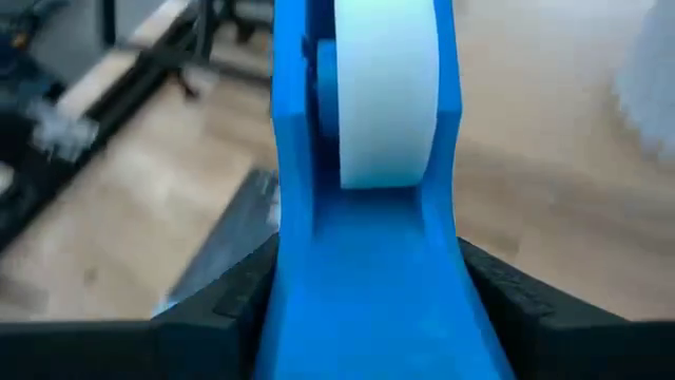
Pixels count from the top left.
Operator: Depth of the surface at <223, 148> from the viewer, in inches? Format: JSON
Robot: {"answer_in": 18.4}
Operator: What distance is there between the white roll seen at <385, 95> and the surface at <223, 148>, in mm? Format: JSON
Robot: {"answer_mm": 432}
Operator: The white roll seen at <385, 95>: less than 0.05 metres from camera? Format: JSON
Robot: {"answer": false}
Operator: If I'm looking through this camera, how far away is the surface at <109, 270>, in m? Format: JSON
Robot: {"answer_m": 0.405}
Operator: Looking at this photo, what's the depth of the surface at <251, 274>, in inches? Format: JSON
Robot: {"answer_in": 2.9}
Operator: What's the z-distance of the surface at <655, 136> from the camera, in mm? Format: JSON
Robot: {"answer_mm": 344}
